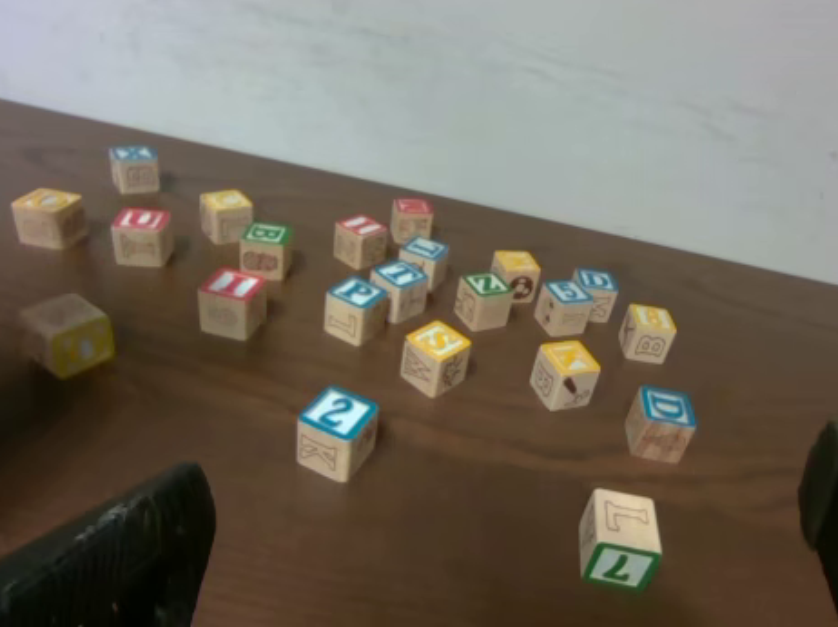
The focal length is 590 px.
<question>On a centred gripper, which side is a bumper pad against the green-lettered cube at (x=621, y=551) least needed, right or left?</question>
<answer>Left</answer>
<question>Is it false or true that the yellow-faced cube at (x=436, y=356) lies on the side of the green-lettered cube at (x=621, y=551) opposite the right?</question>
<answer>True</answer>
